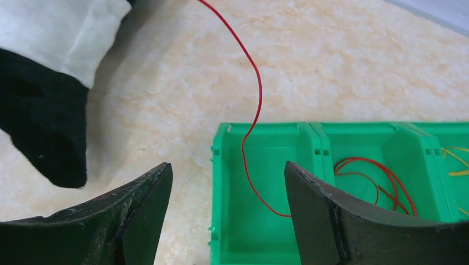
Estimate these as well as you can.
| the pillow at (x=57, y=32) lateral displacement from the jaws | 207 mm to the left |
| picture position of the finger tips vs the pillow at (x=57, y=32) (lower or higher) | lower |
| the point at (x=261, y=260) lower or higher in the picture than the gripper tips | lower |
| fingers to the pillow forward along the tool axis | 195 mm |
